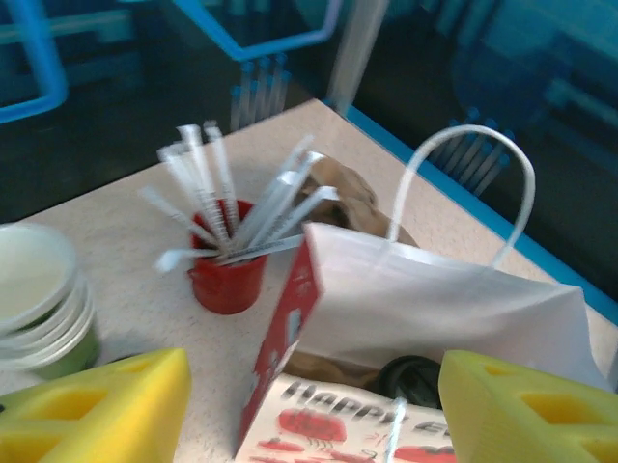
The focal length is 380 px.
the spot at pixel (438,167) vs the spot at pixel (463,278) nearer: spot at pixel (463,278)
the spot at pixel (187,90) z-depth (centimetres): 55.5
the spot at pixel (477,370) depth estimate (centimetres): 7.7
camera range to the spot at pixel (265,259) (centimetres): 42.0
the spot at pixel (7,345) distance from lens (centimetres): 27.3
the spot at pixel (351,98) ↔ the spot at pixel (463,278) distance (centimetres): 65.2
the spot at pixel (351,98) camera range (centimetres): 83.9
